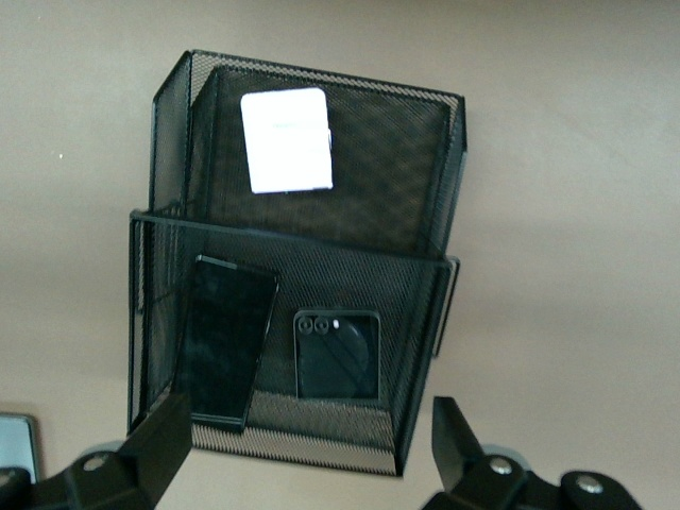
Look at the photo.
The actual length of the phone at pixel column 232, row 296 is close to 17cm.
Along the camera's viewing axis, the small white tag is 37cm out.
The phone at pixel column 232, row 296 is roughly 9cm across.
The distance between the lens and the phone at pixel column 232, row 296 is 46cm.
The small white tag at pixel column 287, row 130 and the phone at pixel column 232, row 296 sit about 20cm from each other.
